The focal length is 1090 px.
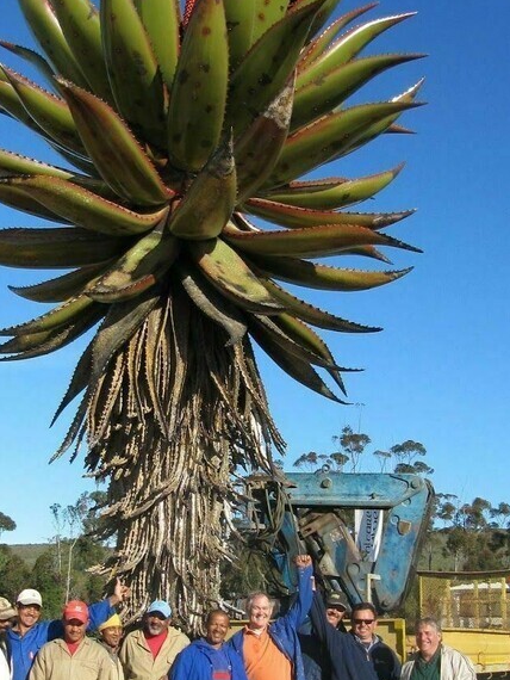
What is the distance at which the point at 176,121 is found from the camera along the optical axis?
7.18 m

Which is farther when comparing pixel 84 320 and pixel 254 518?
pixel 254 518

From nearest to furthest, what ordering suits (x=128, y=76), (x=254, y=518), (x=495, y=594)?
1. (x=128, y=76)
2. (x=254, y=518)
3. (x=495, y=594)

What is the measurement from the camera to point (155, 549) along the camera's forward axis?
7770 millimetres

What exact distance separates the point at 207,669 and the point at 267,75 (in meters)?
4.02

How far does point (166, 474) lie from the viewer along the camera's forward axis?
7.72 meters

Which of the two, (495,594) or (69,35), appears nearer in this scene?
(69,35)

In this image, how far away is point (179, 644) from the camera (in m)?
7.81

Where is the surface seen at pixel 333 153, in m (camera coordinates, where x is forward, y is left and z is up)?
(7.70, -0.53, 1.28)

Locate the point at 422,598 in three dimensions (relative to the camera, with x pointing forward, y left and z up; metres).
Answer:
(17.18, -2.68, -4.12)

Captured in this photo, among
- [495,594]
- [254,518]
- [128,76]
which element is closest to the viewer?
[128,76]

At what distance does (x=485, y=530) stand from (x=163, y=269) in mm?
62807

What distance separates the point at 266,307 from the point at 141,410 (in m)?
1.20

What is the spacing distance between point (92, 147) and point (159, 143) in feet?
3.08

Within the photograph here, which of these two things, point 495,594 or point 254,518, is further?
point 495,594

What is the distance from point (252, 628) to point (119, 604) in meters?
1.03

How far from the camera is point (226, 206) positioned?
6884mm

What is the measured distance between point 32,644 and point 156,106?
4063mm

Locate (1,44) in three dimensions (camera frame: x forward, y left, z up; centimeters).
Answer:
(831, 189, 219)

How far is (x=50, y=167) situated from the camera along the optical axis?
299 inches

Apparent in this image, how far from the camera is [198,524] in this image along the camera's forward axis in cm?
779

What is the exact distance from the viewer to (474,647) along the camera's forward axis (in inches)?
564

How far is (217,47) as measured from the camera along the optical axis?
6.70 metres
